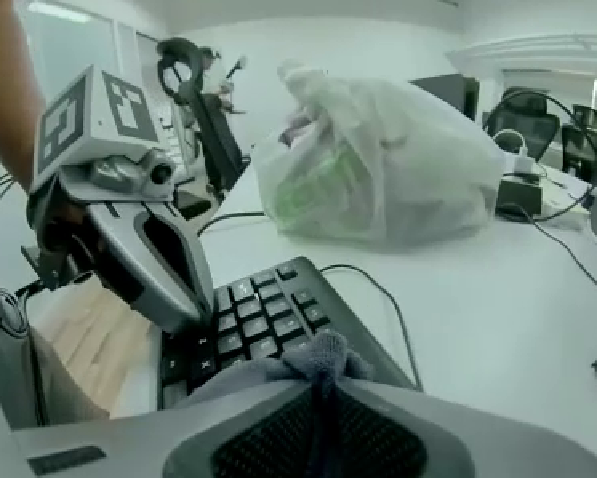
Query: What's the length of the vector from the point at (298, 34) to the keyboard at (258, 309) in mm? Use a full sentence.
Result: Measured in 3D, the distance from the point at (298, 34) to the keyboard at (258, 309) is 4514 mm.
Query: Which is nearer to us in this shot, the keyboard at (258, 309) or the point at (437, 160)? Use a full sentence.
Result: Comparing the keyboard at (258, 309) with the point at (437, 160), the nearer to the camera is the keyboard at (258, 309).
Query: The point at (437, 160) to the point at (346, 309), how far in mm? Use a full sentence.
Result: The actual distance between the point at (437, 160) and the point at (346, 309) is close to 178 mm.
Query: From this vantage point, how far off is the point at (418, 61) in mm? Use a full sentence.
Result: The point at (418, 61) lies at roughly 3308 mm from the camera.
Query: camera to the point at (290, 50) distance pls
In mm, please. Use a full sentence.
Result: Judging by eye, the point at (290, 50) is 3343 mm from the camera.
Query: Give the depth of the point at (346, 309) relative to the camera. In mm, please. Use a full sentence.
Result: Judging by eye, the point at (346, 309) is 158 mm from the camera.
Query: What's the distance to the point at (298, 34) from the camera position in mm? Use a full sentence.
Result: The distance from the camera to the point at (298, 34) comes out to 3250 mm.
